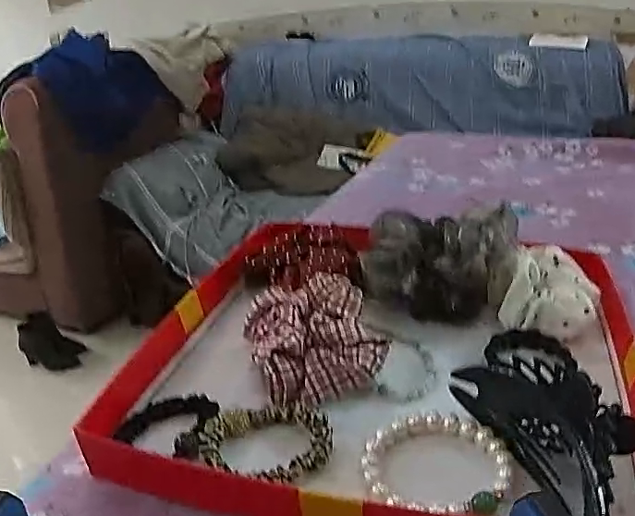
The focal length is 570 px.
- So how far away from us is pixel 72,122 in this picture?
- 164.8 centimetres
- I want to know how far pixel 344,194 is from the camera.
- 60.6 centimetres
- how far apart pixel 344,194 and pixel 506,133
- 124.9 centimetres
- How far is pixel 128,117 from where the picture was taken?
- 179.9 centimetres
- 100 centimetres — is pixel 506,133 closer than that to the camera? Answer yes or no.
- No
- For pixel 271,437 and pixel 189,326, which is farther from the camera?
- Pixel 189,326
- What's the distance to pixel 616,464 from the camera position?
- 23.1 centimetres
